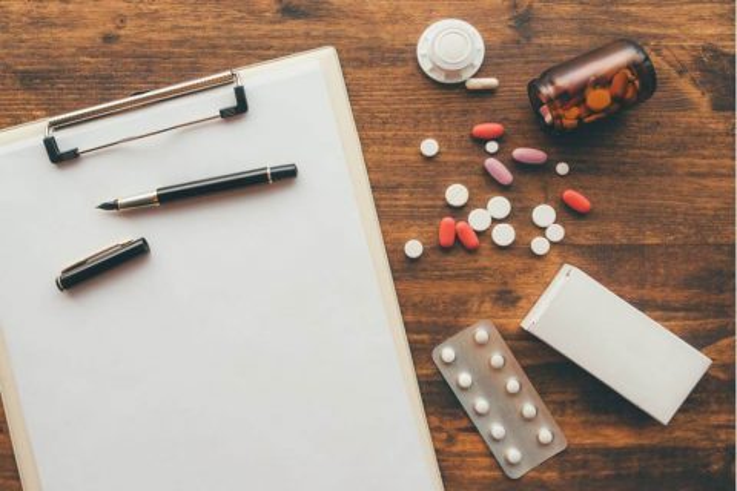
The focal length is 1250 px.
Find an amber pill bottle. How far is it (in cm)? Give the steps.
Location: (593, 86)
Edges: (533, 109), (651, 63)
Span in the image = √((651 − 533)² + (109 − 63)²) = 127 px
Physical span ≈ 7.0 cm
Distance from the camera = focal length × physical span / span in the image = 1250 × 7.0 / 127 = 68.9 cm
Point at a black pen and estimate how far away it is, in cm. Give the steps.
Location: (203, 187)
Edges: (99, 207), (295, 169)
Span in the image = √((295 − 99)² + (207 − 169)²) = 200 px
Physical span ≈ 11.1 cm
Distance from the camera = focal length × physical span / span in the image = 1250 × 11.1 / 200 = 69.4 cm
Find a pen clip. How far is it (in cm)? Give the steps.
Location: (95, 257)
Edges: (62, 272), (134, 240)
Span in the image = √((134 − 62)² + (272 − 240)²) = 79 px
Physical span ≈ 4.4 cm
Distance from the camera = focal length × physical span / span in the image = 1250 × 4.4 / 79 = 69.6 cm
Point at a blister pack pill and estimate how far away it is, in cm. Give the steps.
Location: (499, 399)
Edges: (458, 333), (541, 462)
Span in the image = √((541 − 458)² + (462 − 333)²) = 153 px
Physical span ≈ 8.7 cm
Distance from the camera = focal length × physical span / span in the image = 1250 × 8.7 / 153 = 71.1 cm
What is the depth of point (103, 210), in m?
0.702
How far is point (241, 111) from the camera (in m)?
0.698
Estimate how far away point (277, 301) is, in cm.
70.4
